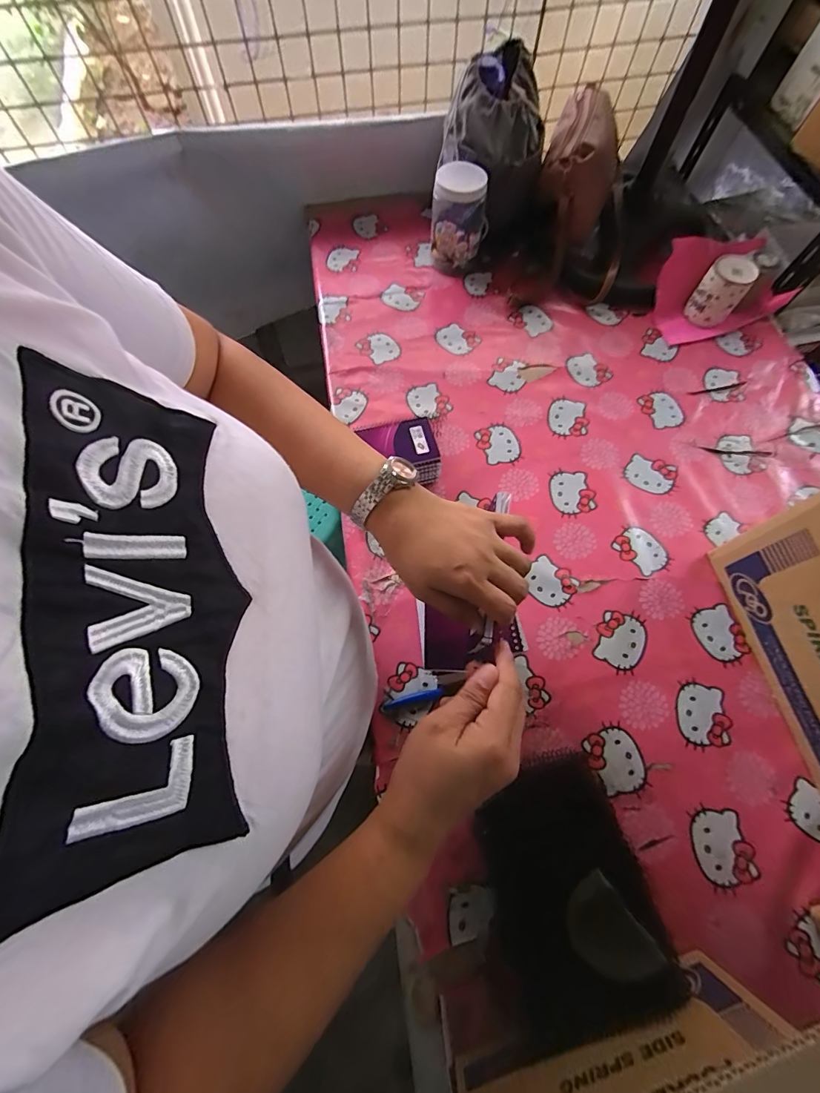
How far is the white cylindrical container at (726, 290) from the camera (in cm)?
80.1
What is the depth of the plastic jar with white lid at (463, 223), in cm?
84.2
